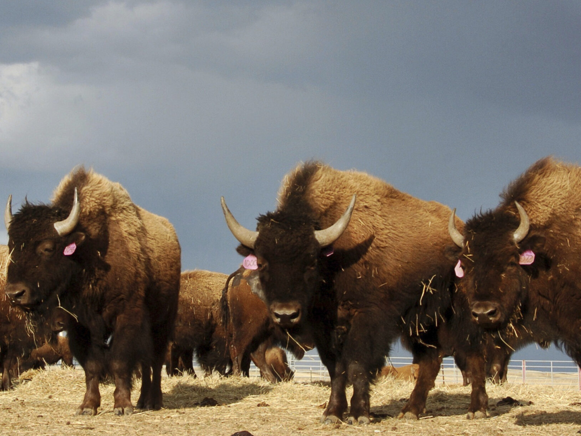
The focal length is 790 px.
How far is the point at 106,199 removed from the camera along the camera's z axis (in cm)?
1010

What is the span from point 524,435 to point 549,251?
5.92 feet

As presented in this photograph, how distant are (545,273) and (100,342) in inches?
206

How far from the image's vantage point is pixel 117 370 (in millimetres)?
9295

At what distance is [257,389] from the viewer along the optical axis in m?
12.8

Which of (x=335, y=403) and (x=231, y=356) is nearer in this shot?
(x=335, y=403)

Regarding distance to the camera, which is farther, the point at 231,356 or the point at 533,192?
the point at 231,356

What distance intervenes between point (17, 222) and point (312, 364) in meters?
22.3

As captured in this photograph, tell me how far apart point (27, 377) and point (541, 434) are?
34.8ft

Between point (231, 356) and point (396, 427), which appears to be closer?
point (396, 427)

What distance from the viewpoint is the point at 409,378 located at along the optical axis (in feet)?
57.6

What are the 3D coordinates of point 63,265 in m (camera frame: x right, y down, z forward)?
(-2.68, 0.56, 9.25)

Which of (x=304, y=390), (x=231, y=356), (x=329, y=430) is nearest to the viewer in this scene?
(x=329, y=430)

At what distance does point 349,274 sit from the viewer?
8519mm

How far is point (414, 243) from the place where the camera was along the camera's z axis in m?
8.97

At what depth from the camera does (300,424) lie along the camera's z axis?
825cm

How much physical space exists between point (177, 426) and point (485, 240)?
364 centimetres

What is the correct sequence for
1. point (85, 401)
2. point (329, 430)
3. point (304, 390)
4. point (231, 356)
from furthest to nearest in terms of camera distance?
1. point (231, 356)
2. point (304, 390)
3. point (85, 401)
4. point (329, 430)

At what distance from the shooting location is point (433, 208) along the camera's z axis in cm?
980

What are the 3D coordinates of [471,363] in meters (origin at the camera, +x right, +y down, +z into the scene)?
(2.12, 1.70, 9.32)

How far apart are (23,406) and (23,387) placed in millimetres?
3201

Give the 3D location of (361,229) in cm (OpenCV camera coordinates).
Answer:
(79, 12, 879)

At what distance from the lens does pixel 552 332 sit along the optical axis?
8049mm
